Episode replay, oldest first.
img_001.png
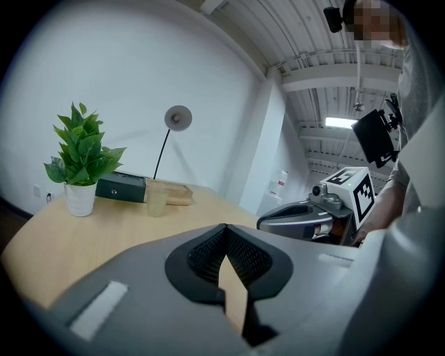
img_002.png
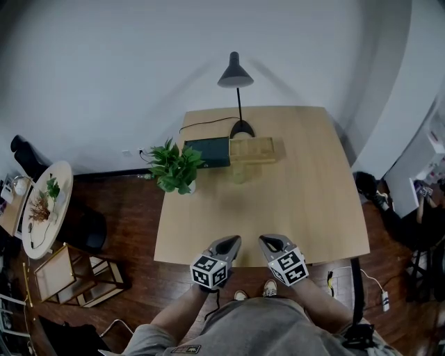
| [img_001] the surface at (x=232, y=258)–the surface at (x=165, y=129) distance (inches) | 36.8 |
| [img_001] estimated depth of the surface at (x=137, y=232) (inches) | 8.5 |
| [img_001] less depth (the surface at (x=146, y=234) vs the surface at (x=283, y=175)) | surface at (x=146, y=234) |
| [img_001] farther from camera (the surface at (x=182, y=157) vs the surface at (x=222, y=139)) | surface at (x=222, y=139) |
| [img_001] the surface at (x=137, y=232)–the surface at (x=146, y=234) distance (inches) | 1.1 |
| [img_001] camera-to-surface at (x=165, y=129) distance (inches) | 29.4 |
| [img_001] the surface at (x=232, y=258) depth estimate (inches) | 3.4 |
